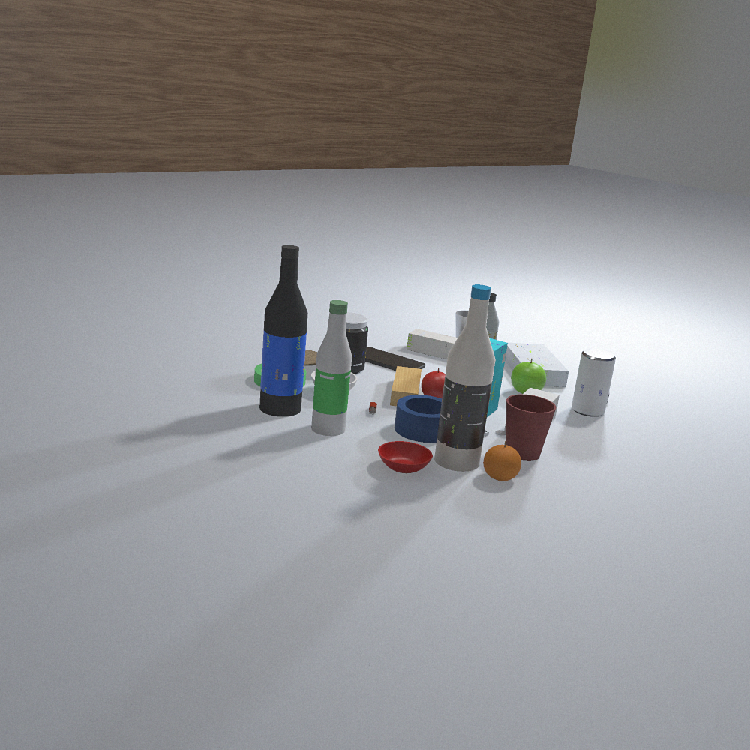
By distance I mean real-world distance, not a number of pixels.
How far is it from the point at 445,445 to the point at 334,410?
0.675 ft

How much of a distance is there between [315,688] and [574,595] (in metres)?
0.381

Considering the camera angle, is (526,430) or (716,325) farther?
(716,325)

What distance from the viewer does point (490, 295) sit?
1.778 meters

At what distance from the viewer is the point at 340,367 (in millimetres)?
1457

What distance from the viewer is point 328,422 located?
4.882 feet

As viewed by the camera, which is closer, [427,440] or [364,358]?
[427,440]

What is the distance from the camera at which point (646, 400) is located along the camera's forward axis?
5.972 ft

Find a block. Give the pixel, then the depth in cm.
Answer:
(405, 383), 168.7 cm

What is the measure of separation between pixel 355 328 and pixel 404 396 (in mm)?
200

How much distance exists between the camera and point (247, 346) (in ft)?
6.221

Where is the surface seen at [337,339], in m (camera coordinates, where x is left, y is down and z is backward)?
(0.063, -0.060, -1.449)

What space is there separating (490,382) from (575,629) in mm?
453

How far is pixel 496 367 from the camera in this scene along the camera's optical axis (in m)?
1.621

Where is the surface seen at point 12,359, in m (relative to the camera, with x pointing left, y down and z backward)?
(0.708, -0.030, -1.691)

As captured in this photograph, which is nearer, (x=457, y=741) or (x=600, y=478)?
(x=457, y=741)

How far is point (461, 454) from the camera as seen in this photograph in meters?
1.404

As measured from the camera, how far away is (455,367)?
4.476ft

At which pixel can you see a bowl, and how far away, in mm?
(404, 456), 1432 mm
